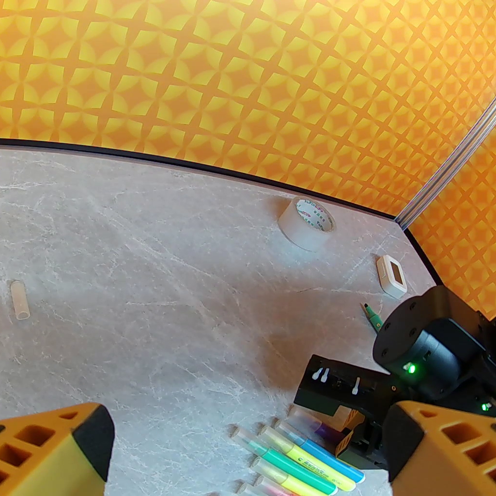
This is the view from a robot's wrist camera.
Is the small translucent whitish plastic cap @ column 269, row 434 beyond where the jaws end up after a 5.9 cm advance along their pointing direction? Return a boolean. true
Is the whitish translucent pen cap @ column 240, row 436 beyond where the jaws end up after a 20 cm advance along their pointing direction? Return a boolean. false
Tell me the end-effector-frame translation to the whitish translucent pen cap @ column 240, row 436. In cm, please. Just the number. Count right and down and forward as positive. 1.0, 19.7, 11.2
